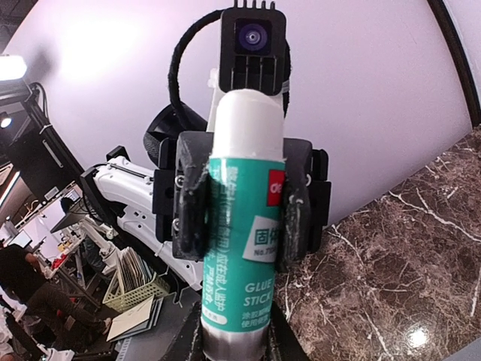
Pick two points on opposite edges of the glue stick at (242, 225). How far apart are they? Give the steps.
True size: about 2.0 cm
Edges: (209, 224), (279, 227)
Apparent size = sqrt((279 - 209)^2 + (227 - 224)^2) = 70 px
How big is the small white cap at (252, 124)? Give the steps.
True size: about 2.0 cm
Edges: (215, 122), (283, 126)
Apparent size = sqrt((283 - 215)^2 + (126 - 122)^2) = 68 px
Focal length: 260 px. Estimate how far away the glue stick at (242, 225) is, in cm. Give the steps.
Distance from the camera = focal length * true size / apparent size = 260 * 2.0 / 70 = 7.4 cm
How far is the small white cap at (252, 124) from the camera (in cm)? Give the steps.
Distance from the camera = focal length * true size / apparent size = 260 * 2.0 / 68 = 7.6 cm
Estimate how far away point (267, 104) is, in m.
0.073
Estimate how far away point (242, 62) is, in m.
0.128
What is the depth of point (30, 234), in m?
2.568
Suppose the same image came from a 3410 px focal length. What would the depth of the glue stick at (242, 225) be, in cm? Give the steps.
Distance from the camera = focal length * true size / apparent size = 3410 * 2.0 / 70 = 97.4 cm
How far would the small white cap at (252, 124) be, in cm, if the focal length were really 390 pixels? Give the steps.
Distance from the camera = focal length * true size / apparent size = 390 * 2.0 / 68 = 11.5 cm
